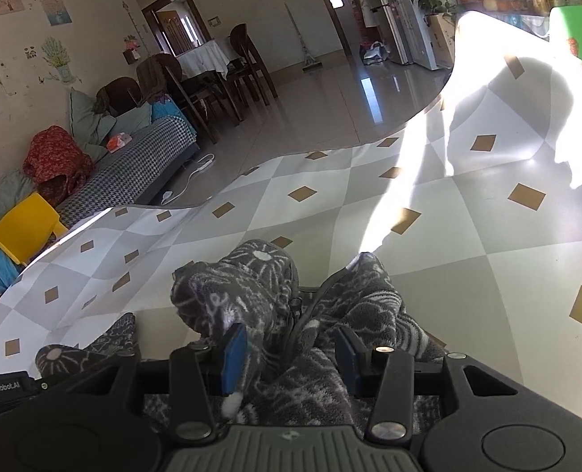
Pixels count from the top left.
The distance from the camera to the surface at column 119, row 241 is 0.88 m.
The distance from the camera to the surface at column 411, row 299 is 0.30 m.
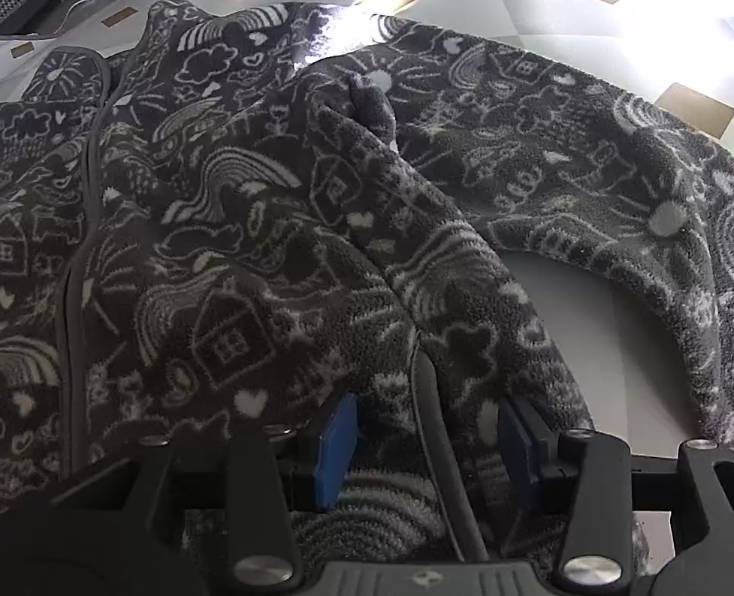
The distance from the camera to the surface at column 110, row 225 is 0.27 m.
The distance from the camera to the surface at column 272, row 336 is 0.20 m.
